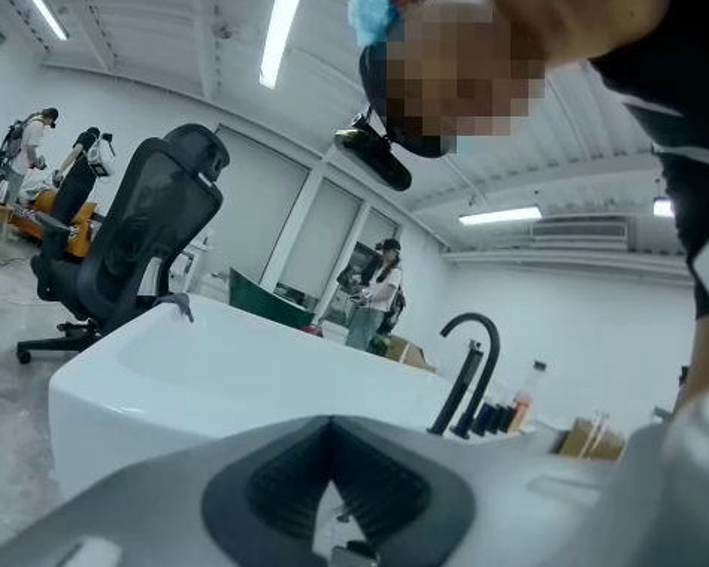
camera to the office chair at pixel column 130, row 242 distance pls 55.1 cm
depth of the black faucet 39.6 cm
Point column 176, row 135 farther than point column 479, row 430 by? 7.8 cm
